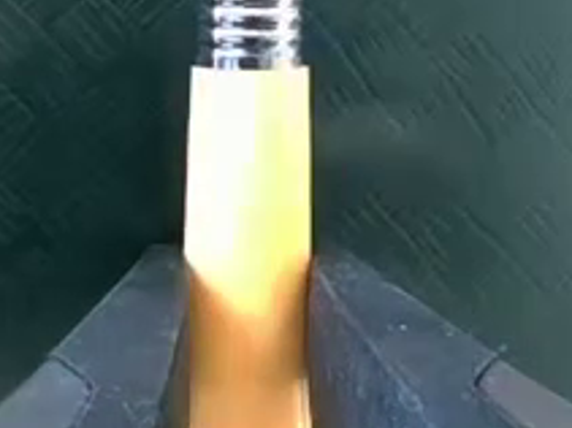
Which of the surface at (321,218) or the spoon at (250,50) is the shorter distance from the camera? The spoon at (250,50).
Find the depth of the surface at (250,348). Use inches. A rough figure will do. Approx. 4in.
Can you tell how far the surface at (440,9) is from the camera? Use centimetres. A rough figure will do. Approx. 11cm.
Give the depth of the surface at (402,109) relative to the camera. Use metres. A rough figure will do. Approx. 0.12m.
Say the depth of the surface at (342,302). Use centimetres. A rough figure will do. Approx. 9cm.
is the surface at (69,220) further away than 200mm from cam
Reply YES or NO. NO.
